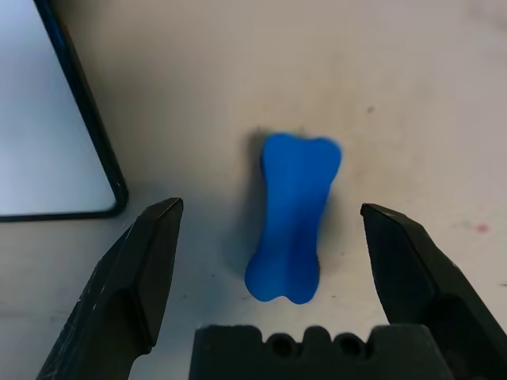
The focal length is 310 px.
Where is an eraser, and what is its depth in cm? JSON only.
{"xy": [292, 218], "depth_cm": 12.8}
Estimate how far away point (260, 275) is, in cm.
13.3
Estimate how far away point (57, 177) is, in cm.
14.3
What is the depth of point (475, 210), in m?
0.131
